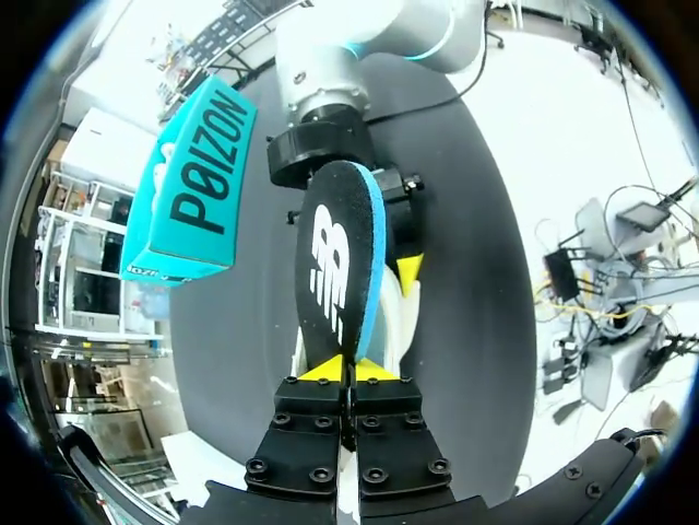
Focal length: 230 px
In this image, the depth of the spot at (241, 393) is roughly 31 centimetres.
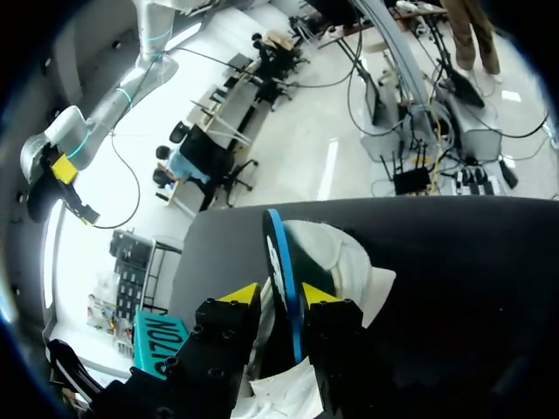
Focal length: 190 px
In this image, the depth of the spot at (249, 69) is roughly 272 centimetres.
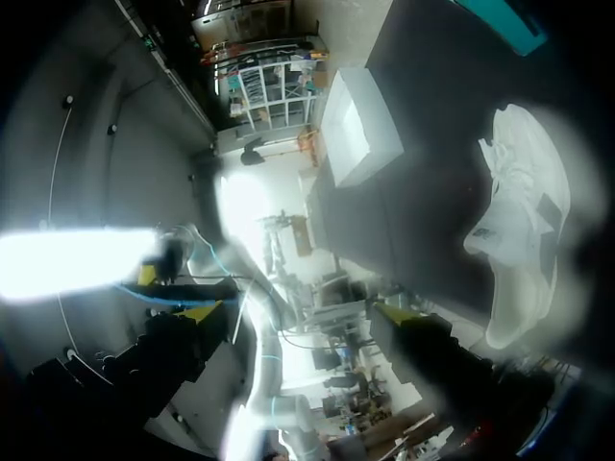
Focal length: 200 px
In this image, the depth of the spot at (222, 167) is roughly 472 centimetres.
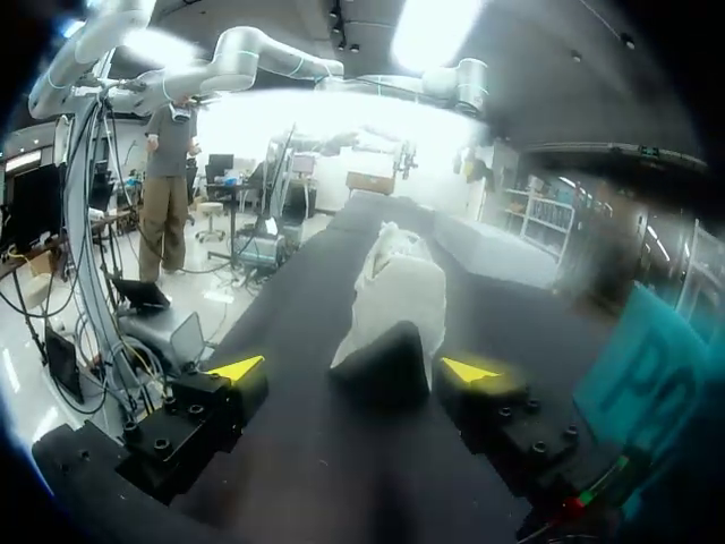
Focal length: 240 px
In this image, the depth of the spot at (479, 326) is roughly 31 centimetres.
